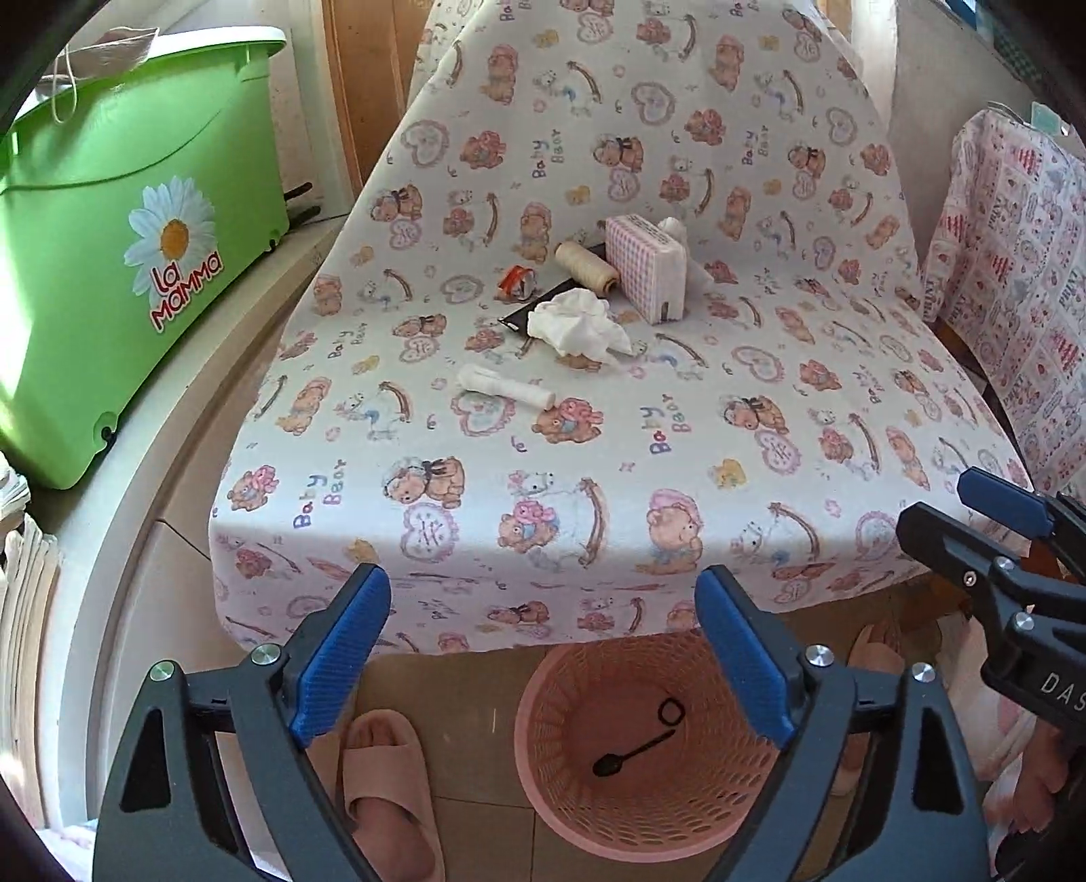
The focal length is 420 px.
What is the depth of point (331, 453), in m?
0.192
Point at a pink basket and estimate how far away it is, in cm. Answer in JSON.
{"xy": [590, 702], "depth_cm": 45.5}
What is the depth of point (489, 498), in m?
0.173
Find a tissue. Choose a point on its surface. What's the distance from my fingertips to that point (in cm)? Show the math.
Where the fingertips would meet: pixel (539, 561), depth ≈ 13.1 cm
Tissue: pixel (575, 323), depth ≈ 20.7 cm
Forward = object depth − fingertip depth = 20.7 − 13.1 = 7.6 cm
Right of the fingertips ≈ 1.8 cm
Down from the fingertips ≈ -10.1 cm
Straight-line distance = √(forward² + right² + down²) = √(7.6² + 1.8² + (-10.1)²) = 12.8 cm
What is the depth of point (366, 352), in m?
0.246
